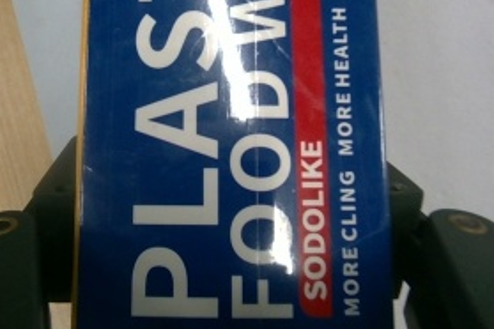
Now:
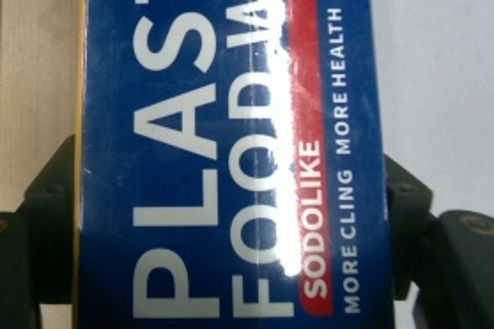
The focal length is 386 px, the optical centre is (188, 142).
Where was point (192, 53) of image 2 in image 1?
moved
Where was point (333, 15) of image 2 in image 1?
moved
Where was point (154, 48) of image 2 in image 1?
moved
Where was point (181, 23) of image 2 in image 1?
moved
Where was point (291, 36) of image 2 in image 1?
moved
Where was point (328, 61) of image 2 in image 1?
moved
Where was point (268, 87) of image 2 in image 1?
moved
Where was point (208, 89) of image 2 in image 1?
moved
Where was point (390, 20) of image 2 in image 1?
out of view
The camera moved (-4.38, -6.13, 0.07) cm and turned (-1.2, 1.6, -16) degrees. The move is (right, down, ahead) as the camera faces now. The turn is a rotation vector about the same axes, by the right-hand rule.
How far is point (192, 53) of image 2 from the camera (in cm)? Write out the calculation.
Match in image 1: it moved, so can't triangulate
Estimated depth ≈ 7.8 cm
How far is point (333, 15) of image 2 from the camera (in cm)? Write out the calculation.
Match in image 1: it moved, so can't triangulate
Estimated depth ≈ 7.9 cm
